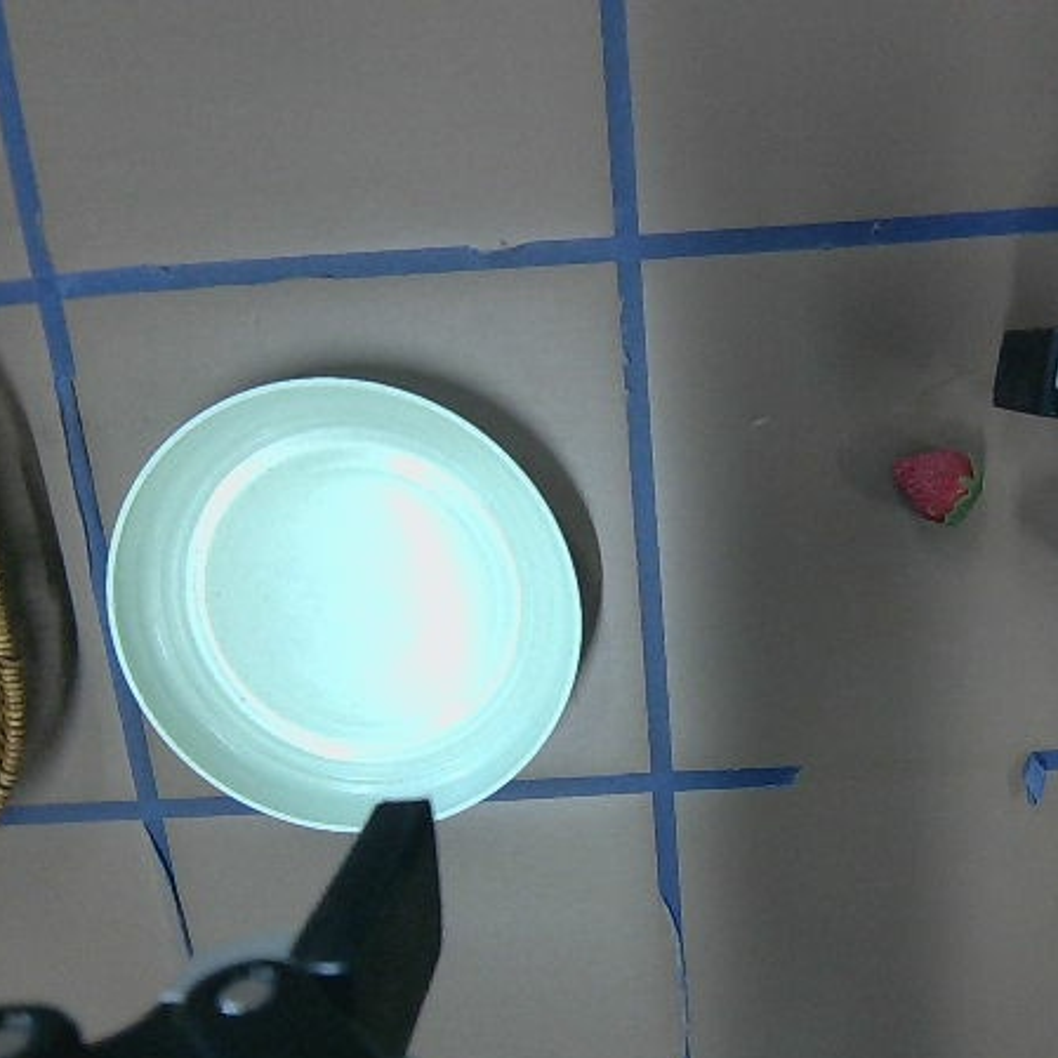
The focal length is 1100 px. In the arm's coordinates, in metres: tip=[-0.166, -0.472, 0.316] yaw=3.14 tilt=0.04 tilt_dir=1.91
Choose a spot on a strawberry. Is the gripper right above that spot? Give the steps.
Strawberry: at (941, 481)
Where the gripper would land: (721, 475)
Error right in the image ≈ 0.088 m
Error up in the image ≈ -0.001 m
Image right, in the arm's axes = (cos(yaw), sin(yaw)) = (cos(3.14), sin(3.14)) = (-1.000, 0.002)
Image up, in the arm's axes = (-sin(yaw), cos(yaw)) = (-0.002, -1.000)
Move = error right × image right + error up × image up = 0.088 × (-1.000, 0.002) + (-0.001) × (-0.002, -1.000) = (-0.088, 0.001) m
Goal = tip + move = (-0.166, -0.472) + (-0.088, 0.001) = (-0.254, -0.471) m
Distance to move = √((-0.088)² + 0.001²) = 0.088 m
Lined up (within 0.02 m)? 0.088 ≥ 0.02, so no
